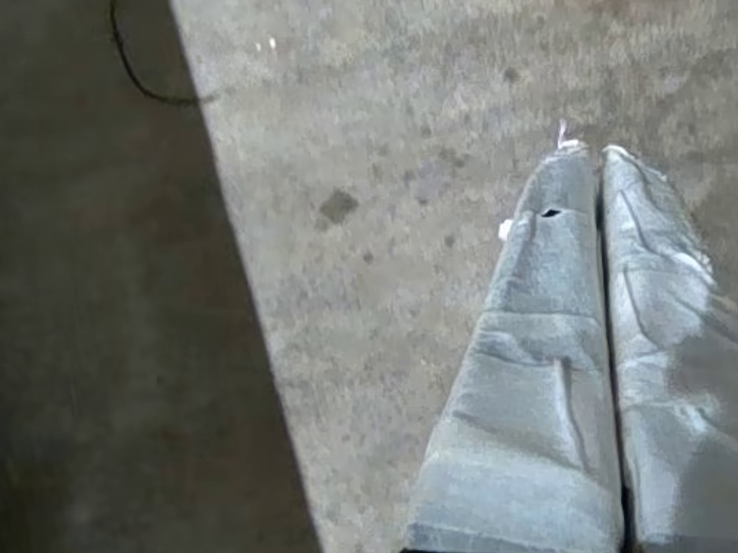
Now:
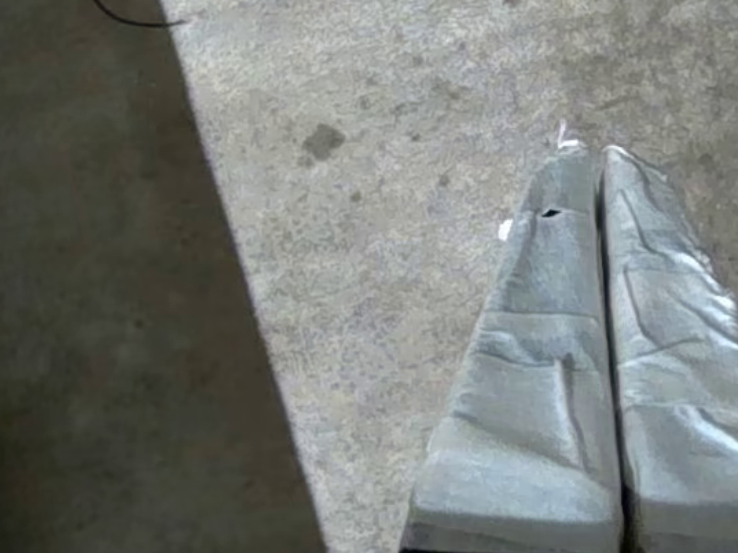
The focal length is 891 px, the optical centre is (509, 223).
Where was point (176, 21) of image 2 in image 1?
[207, 98]
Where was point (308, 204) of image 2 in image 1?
[323, 264]
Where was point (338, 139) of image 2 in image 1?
[352, 204]
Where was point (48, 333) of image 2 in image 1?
[74, 390]
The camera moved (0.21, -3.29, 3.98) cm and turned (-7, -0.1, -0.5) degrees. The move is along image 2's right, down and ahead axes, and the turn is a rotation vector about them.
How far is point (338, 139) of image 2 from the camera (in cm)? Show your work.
Same point in image 1: (352, 204)
Lens distortion: small
Without the rotation = (352, 204) rotated by (7, 0.1, 0.5) degrees = (353, 93)
Shift in y = 93 − 139 = -46 px
Pixels from centre = 93 − 223 = -130 px
Depth = (focal length × move down − pixels from centre × move ahead) / shift = (891 × (-3.29) − (-130) × 3.98) / (-46) = (-2931.39 − (-517.4)) / (-46) = -2413.99 / (-46) = 52.5 cm
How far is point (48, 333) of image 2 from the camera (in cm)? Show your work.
Same point in image 1: (74, 390)
Lens distortion: small
Without the rotation = (74, 390) rotated by (7, 0.1, 0.5) degrees = (81, 275)
Shift in y = 275 − 333 = -58 px
Pixels from centre = 275 − 223 = 52 px
Depth = (focal length × move down − pixels from centre × move ahead) / shift = (891 × (-3.29) − 52 × 3.98) / (-58) = (-2931.39 − 206.96) / (-58) = -3138.35 / (-58) = 54.1 cm
